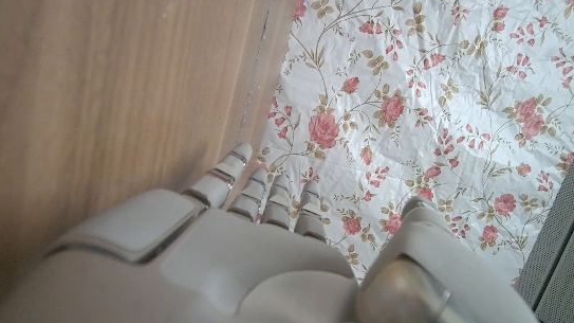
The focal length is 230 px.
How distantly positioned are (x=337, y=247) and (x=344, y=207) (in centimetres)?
11.1

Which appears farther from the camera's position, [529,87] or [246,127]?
[529,87]

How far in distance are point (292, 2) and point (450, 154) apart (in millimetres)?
513

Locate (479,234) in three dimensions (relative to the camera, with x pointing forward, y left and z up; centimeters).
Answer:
(63.2, -54.5, -19.1)

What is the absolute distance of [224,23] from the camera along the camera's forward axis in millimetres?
179

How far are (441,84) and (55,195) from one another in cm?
70.8

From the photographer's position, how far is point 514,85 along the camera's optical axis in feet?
1.88

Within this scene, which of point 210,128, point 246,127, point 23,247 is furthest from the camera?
point 246,127

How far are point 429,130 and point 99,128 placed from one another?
66.5 cm

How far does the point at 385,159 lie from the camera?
607 mm

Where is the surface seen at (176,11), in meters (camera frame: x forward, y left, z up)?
(0.118, 0.053, 0.066)

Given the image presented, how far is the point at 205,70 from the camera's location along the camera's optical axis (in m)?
0.17

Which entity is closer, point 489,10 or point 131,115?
point 131,115

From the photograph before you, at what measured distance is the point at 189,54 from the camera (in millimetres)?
142

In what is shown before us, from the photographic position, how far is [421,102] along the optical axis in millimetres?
582

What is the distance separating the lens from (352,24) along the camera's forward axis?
560 mm

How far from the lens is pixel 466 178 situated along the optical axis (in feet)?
1.99

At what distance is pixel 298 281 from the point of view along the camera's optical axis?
62mm

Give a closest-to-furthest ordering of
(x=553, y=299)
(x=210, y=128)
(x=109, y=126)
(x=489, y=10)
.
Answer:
(x=109, y=126) < (x=210, y=128) < (x=489, y=10) < (x=553, y=299)

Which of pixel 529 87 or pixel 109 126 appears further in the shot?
pixel 529 87

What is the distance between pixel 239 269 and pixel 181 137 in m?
0.12

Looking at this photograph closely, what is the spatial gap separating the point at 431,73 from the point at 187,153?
62.3 cm

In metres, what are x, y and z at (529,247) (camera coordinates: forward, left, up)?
(0.633, -0.695, -0.228)
